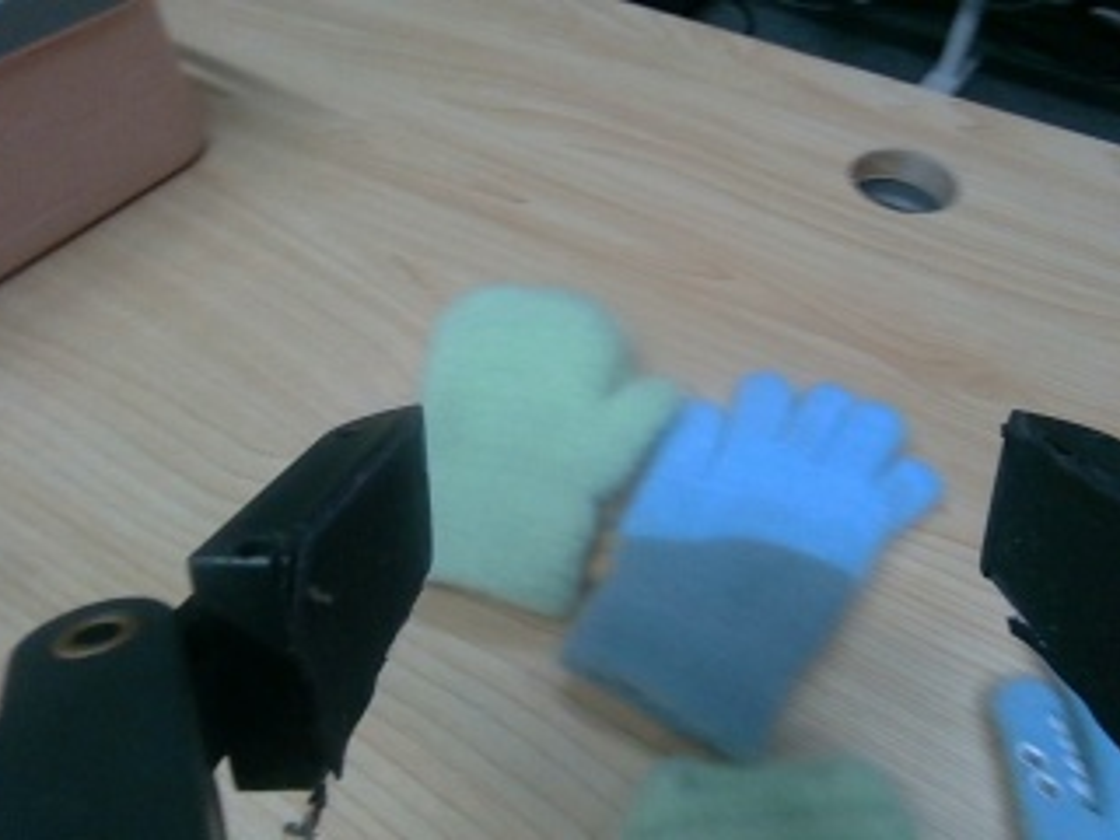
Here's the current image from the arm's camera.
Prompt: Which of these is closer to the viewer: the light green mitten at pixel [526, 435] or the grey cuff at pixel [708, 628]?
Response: the grey cuff

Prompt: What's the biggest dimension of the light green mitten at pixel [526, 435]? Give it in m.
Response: 0.102 m

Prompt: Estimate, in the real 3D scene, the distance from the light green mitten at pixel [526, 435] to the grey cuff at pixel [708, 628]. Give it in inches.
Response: 3.1 in

